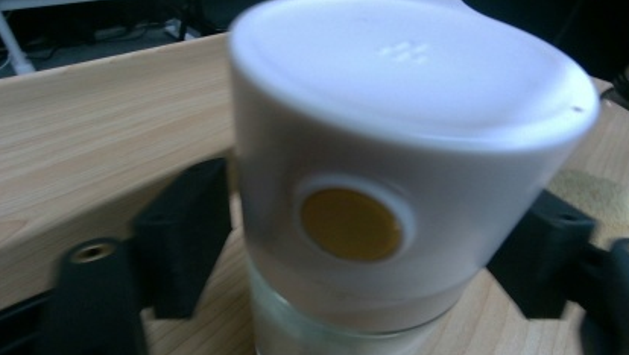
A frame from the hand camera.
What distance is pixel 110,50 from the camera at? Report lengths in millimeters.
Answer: Maybe 1760 mm.
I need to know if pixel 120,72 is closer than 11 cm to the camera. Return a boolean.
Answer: false
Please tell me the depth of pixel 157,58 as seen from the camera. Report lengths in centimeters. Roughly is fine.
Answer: Its depth is about 31 cm.
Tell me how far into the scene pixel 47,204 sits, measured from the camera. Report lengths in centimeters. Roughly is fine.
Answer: I'd say 17 cm.
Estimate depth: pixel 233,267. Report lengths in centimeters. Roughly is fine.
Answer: 15 cm.
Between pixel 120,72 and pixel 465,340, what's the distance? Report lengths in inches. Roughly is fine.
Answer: Just about 12 in.
